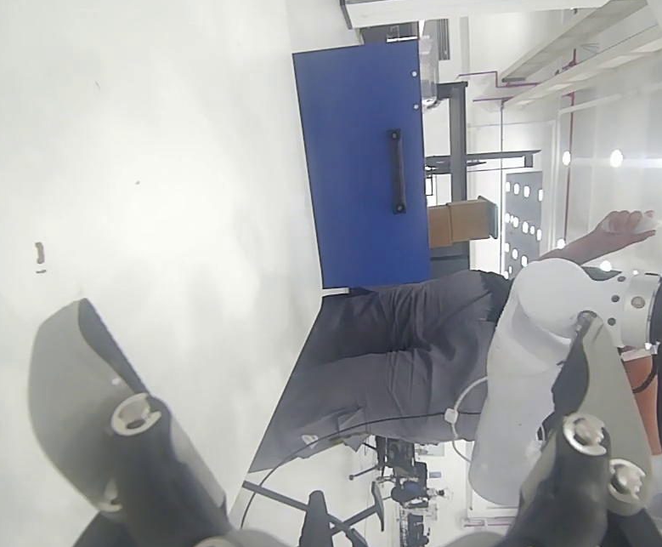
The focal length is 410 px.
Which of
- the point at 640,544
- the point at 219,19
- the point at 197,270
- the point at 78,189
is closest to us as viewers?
the point at 640,544

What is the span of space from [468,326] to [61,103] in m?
0.89

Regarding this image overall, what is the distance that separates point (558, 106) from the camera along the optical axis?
269.73 inches

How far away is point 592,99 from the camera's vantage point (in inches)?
240.67

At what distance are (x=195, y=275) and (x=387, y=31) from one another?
706.6 cm

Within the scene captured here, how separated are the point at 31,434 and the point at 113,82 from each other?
0.543ft

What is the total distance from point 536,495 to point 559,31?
7.57m

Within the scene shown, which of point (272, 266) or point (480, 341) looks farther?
point (480, 341)

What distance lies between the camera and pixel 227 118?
0.36 meters

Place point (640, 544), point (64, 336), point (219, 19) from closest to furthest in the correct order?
point (640, 544) → point (64, 336) → point (219, 19)

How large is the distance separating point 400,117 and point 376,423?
62.7 centimetres

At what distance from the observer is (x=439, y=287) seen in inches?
41.47

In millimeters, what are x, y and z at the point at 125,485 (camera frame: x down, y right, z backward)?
(36, -35, -69)

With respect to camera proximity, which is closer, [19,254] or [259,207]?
[19,254]

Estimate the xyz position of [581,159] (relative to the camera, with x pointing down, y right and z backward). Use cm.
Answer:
(-186.5, 405.6, -631.9)

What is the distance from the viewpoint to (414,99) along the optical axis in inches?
26.66

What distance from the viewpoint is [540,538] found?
0.06 m

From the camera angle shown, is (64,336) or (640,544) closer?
(640,544)

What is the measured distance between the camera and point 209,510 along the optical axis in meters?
0.07

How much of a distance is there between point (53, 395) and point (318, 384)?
879 millimetres

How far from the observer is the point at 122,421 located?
0.08 metres

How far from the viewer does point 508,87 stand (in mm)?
7129

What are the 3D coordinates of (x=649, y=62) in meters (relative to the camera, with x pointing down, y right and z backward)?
(-2.874, 4.281, -5.116)
